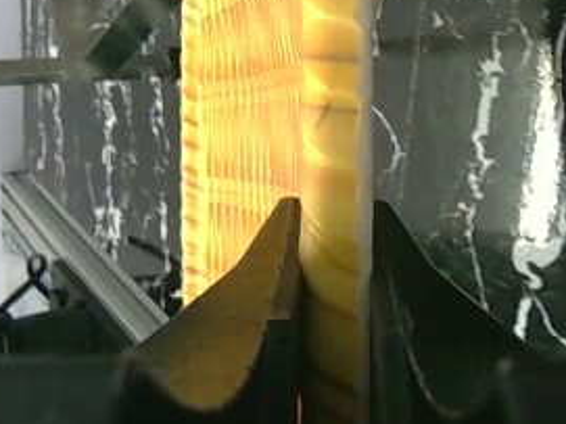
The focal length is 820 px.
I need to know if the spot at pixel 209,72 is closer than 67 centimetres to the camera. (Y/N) Y
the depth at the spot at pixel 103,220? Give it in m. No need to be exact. approx. 0.70 metres
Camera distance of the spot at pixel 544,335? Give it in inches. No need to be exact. approx. 12 inches
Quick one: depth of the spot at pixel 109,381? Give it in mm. approx. 37 millimetres
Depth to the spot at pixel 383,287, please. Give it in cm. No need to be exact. approx. 10 centimetres
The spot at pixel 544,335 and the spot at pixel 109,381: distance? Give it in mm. approx. 291 millimetres
